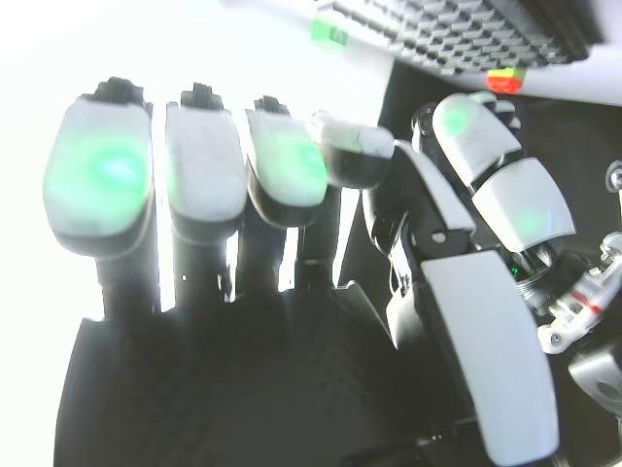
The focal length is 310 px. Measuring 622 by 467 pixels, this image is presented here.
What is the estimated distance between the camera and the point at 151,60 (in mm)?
371

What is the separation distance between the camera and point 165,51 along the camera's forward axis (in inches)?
14.69

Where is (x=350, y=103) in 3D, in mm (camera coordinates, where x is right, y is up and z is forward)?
(67, 260, 544)

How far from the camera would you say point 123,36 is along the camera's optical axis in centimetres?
34.7

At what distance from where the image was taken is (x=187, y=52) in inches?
15.18

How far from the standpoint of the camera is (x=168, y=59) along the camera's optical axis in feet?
1.243

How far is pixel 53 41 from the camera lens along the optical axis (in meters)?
0.319

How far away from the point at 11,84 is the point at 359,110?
1.599 ft

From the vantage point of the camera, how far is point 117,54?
35.2cm

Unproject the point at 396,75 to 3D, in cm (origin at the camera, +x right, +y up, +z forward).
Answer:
(15.7, 32.9, 57.1)

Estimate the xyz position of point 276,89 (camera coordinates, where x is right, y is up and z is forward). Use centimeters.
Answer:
(-5.4, 24.4, 46.3)

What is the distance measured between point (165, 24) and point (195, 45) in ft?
0.130

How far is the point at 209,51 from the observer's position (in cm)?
39.7

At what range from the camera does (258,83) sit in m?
0.446
